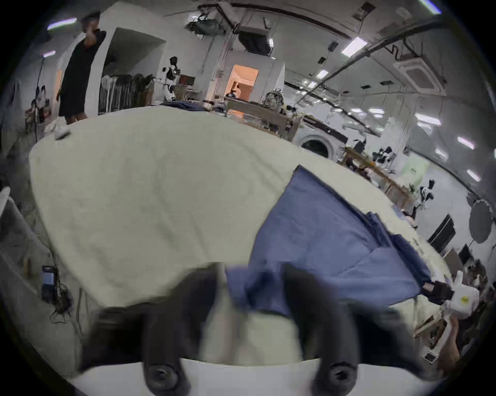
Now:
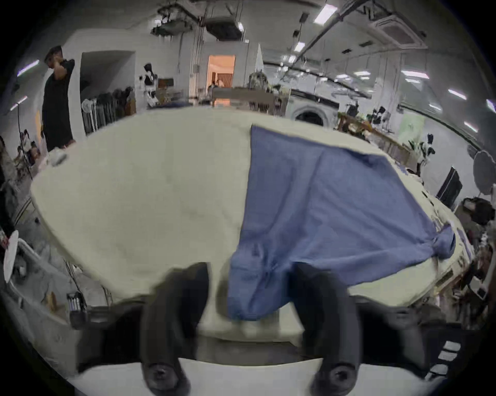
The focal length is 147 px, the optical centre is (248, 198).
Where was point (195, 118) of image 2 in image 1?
[204, 126]
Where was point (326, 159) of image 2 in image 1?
[323, 196]
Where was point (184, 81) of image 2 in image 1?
[204, 83]
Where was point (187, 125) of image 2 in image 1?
[194, 133]
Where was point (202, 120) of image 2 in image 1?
[211, 131]
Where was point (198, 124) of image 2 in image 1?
[205, 133]
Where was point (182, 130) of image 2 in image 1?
[188, 137]
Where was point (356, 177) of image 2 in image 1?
[349, 219]
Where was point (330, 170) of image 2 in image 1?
[324, 209]
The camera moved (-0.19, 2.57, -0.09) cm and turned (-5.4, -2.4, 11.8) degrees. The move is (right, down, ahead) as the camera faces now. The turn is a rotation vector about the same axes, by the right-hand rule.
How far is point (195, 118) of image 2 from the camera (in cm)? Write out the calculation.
Same point in image 1: (204, 126)
Lens distortion: too large to triangulate
Depth by eye ≈ 53.8 cm
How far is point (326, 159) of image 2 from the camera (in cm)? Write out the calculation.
Same point in image 1: (323, 196)
Lens distortion: too large to triangulate
Depth by eye ≈ 37.3 cm
